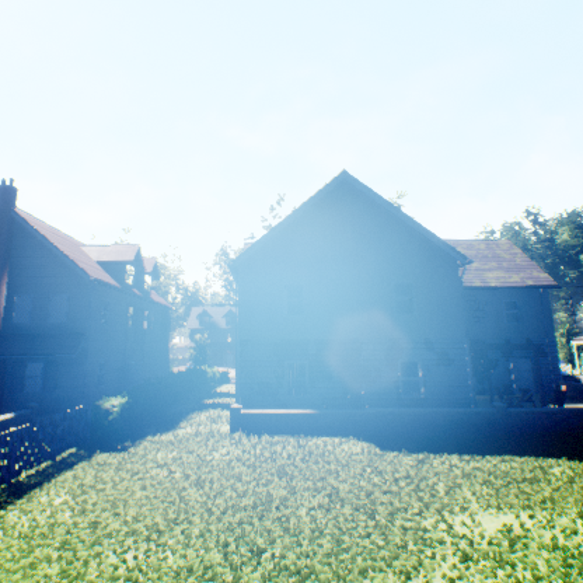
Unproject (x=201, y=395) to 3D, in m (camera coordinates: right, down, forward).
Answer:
(-6.06, 6.74, 30.17)

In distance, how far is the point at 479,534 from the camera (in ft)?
28.4

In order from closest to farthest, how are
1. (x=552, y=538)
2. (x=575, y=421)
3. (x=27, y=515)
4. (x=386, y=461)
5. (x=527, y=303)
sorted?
1. (x=552, y=538)
2. (x=27, y=515)
3. (x=386, y=461)
4. (x=575, y=421)
5. (x=527, y=303)

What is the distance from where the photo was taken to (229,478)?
1160cm

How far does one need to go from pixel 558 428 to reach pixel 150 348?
93.2 ft

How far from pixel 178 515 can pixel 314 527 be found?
2.73m

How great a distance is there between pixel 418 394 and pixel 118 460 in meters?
13.1

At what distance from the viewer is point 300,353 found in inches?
812

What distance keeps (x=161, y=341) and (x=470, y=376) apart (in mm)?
27911

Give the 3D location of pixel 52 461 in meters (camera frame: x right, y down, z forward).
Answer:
(-7.16, 5.02, 13.56)

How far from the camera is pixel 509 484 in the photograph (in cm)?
1166

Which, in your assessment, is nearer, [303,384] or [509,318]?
[303,384]

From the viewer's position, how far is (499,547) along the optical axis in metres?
8.32

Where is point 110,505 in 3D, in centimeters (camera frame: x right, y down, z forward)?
(-391, 451, 992)

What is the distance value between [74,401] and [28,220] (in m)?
10.2

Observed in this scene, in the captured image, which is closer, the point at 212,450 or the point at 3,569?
the point at 3,569

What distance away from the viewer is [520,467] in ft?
43.2

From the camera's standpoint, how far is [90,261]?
2819 centimetres

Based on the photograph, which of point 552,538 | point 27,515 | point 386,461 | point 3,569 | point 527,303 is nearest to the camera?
point 3,569

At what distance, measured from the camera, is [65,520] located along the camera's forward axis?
29.1 ft

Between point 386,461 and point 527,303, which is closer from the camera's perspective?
point 386,461

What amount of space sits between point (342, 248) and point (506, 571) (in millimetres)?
15188

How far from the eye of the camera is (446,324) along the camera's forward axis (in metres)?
21.1
